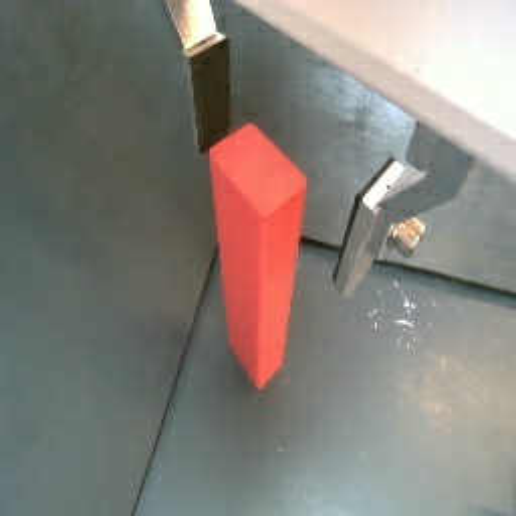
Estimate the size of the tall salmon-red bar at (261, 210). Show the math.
Real size ≈ 14.6 cm
Opposite edges: (253, 125), (278, 367)
Size in the image = √((278 − 253)² + (367 − 125)²) = 243 px
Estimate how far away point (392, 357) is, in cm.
25.8
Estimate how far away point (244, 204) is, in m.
0.135
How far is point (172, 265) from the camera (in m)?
0.257
